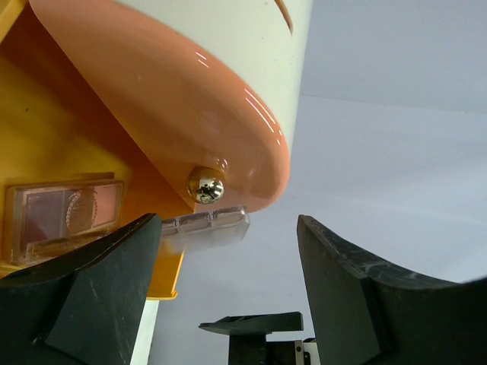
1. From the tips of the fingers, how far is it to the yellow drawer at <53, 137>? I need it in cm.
13.4
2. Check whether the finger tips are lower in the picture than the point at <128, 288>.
no
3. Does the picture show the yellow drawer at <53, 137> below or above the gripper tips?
above
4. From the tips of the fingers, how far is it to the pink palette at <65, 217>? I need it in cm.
13.0
